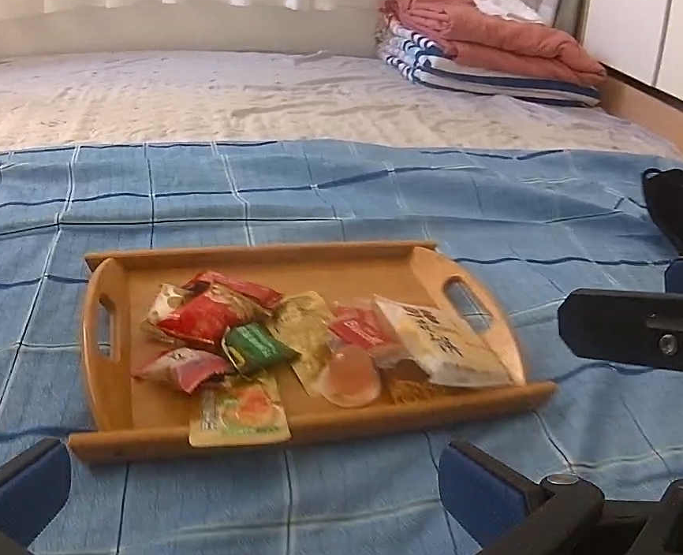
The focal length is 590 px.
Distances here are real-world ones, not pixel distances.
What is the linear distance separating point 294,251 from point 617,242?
0.464 m

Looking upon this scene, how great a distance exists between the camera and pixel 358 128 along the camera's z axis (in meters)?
1.066

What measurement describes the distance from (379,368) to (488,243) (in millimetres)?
307

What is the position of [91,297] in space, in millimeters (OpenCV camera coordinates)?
(-203, 15, 453)

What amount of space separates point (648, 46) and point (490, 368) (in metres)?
1.304

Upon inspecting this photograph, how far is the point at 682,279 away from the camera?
8.00 inches

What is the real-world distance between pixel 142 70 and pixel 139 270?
3.146ft

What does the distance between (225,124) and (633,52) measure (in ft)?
3.690

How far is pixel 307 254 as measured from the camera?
605 millimetres

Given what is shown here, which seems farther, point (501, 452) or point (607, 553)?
point (501, 452)

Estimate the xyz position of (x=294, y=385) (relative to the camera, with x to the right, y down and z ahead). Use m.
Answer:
(-0.035, 0.083, 0.446)

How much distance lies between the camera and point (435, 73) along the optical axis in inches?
54.80

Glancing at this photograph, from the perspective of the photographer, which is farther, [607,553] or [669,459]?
[669,459]

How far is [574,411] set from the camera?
45.8cm

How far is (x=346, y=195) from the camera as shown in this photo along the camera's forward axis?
2.488 ft

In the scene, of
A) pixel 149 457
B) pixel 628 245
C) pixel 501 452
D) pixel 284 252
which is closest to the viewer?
pixel 149 457

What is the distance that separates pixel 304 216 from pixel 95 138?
437mm

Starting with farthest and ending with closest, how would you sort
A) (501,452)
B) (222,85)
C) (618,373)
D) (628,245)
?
1. (222,85)
2. (628,245)
3. (618,373)
4. (501,452)

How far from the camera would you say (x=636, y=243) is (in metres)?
0.773

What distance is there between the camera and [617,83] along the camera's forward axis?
149.7 cm

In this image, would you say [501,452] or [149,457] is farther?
[501,452]

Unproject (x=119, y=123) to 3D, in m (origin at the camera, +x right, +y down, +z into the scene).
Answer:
(-0.384, -0.277, 0.963)

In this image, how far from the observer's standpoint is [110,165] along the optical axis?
0.737 metres
